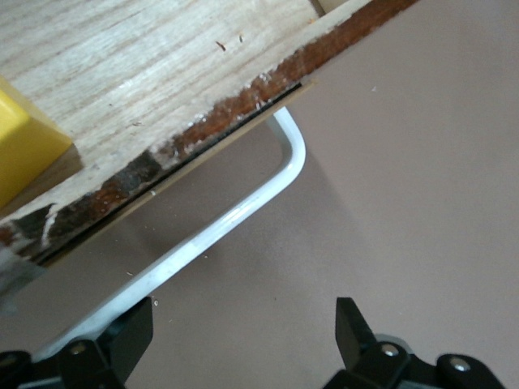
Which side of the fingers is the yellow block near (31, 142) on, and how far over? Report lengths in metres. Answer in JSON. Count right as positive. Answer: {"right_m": -0.072}
